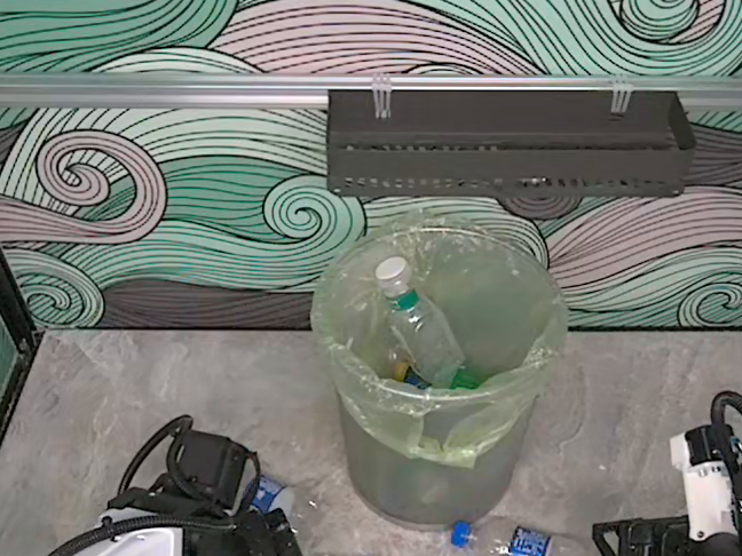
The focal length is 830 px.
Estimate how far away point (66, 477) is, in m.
1.071
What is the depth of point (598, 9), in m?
0.910
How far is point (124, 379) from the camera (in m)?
1.187
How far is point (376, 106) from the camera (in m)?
0.955
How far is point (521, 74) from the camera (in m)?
0.969
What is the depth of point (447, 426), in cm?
83.3
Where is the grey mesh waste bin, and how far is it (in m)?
(401, 481), 0.965 m
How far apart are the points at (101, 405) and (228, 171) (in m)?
0.365
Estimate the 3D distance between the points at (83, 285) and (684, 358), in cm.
88.1
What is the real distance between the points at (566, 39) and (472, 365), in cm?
39.0
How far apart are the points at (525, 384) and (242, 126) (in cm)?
50.5
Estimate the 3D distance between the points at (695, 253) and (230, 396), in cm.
68.3
